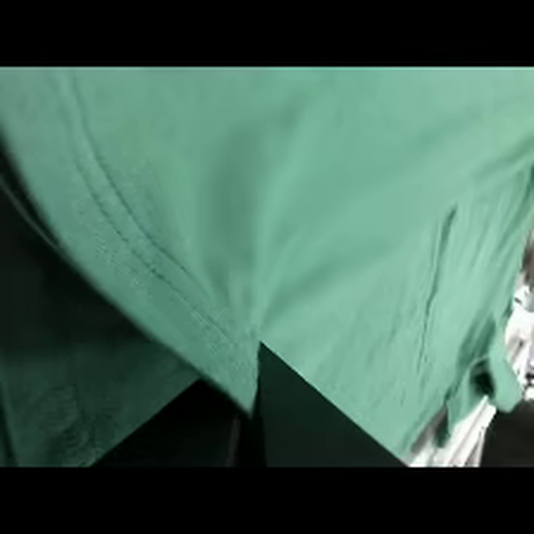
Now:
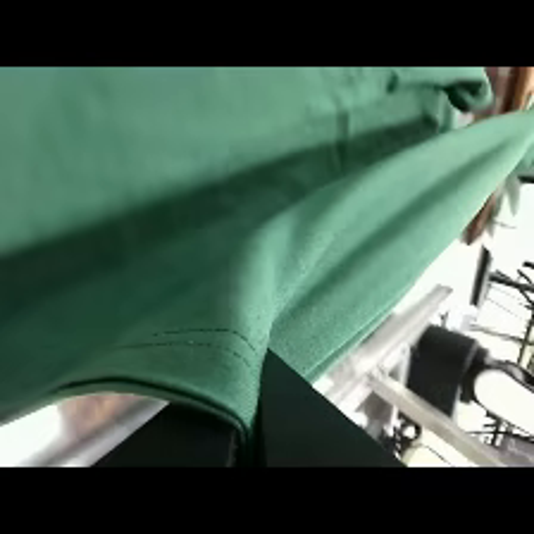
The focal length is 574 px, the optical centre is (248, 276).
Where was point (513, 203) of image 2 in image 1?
out of view
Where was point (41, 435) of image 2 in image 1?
out of view
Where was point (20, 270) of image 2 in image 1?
out of view
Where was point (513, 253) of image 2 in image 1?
out of view
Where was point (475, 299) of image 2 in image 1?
out of view
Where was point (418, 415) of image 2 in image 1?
out of view
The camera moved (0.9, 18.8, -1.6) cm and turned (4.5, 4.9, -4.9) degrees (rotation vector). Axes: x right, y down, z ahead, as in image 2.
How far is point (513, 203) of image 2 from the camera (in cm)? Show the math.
Same point in image 1: out of view, so can't triangulate
Estimated depth ≈ 91.9 cm
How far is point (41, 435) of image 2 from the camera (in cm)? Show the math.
Same point in image 1: out of view, so can't triangulate
Estimated depth ≈ 30.0 cm
